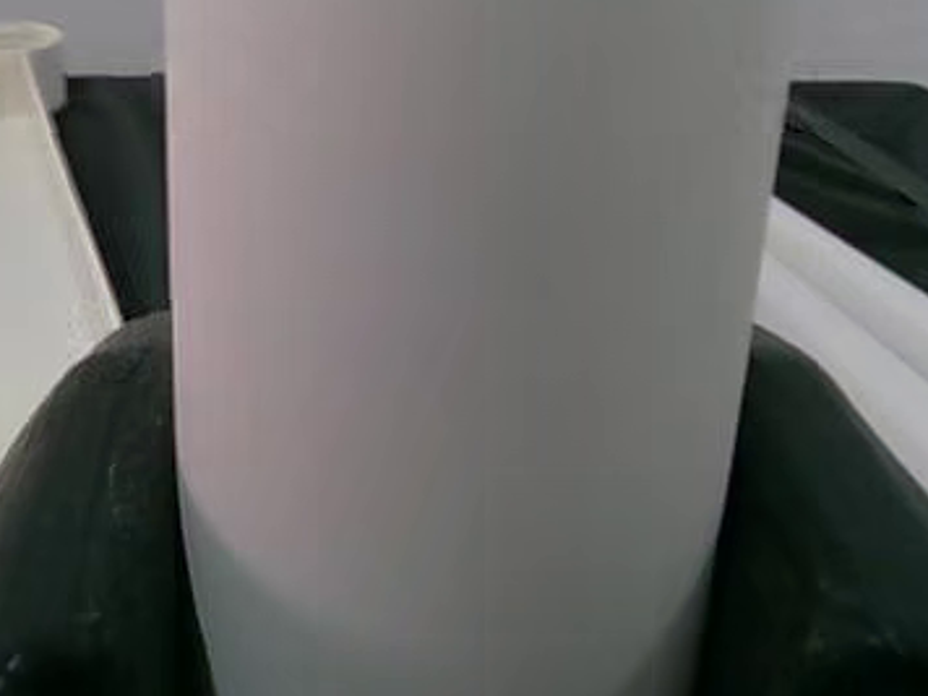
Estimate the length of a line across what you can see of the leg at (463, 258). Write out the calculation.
Physical size: about 3.4 cm
Opposite edges: (173, 258), (759, 258)
Size in pixels = 759 - 173 = 586 px
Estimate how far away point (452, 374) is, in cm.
5.5
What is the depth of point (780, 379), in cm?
7.0
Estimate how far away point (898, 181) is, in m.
0.54
